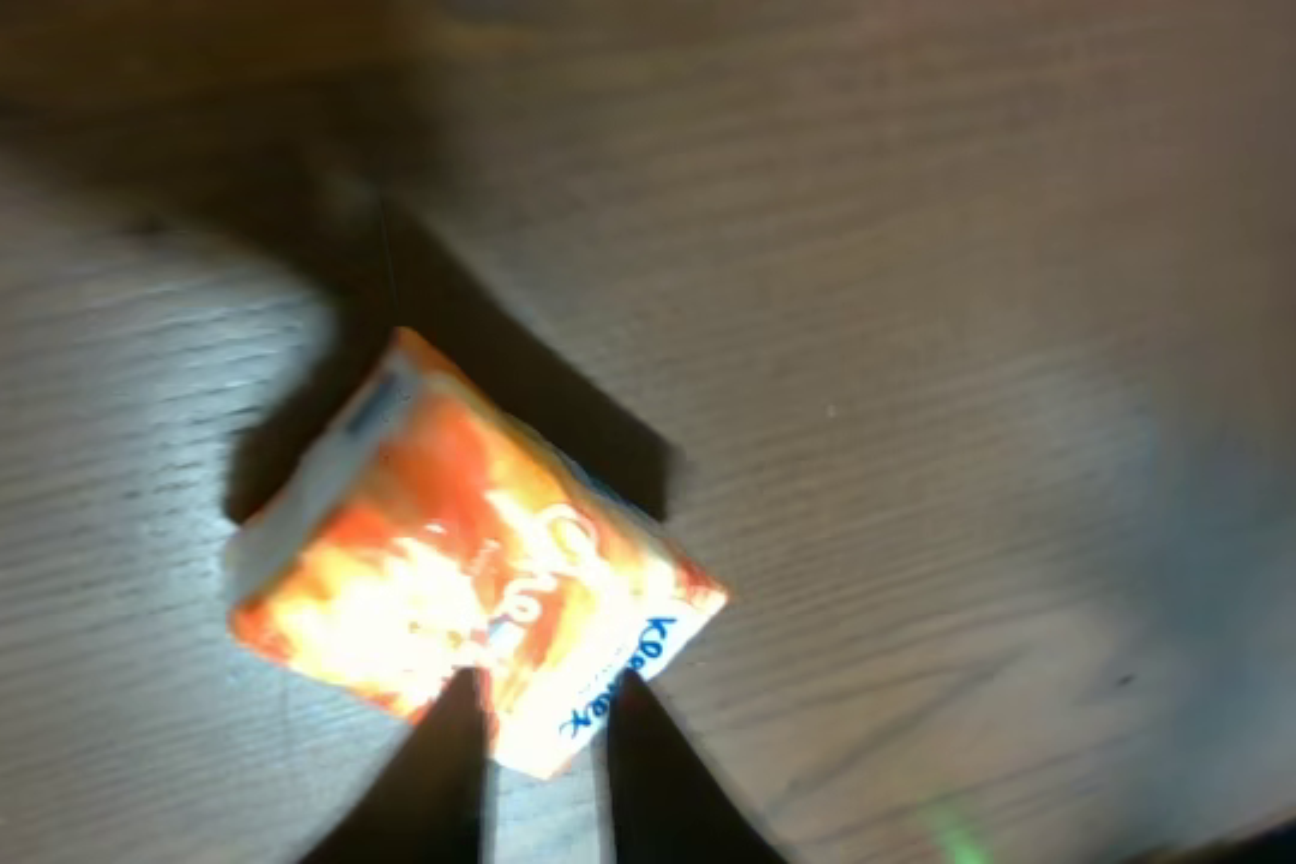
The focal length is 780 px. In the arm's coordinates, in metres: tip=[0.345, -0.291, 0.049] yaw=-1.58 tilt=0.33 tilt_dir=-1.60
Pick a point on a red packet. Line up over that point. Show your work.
Red packet: at (440, 555)
Going straight down, the gripper lands at: (484, 601)
Gap right in the image ≈ -0.006 m
Gap up in the image ≈ 0.008 m
Image right, in the arm's axes = (cos(yaw), sin(yaw)) = (cos(-1.58), sin(-1.58)) = (-0.009, -1.000)
Image up, in the arm's axes = (-sin(yaw), cos(yaw)) = (1.000, -0.009)
Move = gap right × image right + gap up × image up = -0.006 × (-0.009, -1.000) + 0.008 × (1.000, -0.009) = (0.008, 0.006) m
Target = tip + move = (0.345, -0.291) + (0.008, 0.006) = (0.353, -0.285) m
Length of the move = √(0.008² + 0.006²) = 0.010 m
Lined up before the move (within 0.02 m)? 0.010 < 0.02, so yes
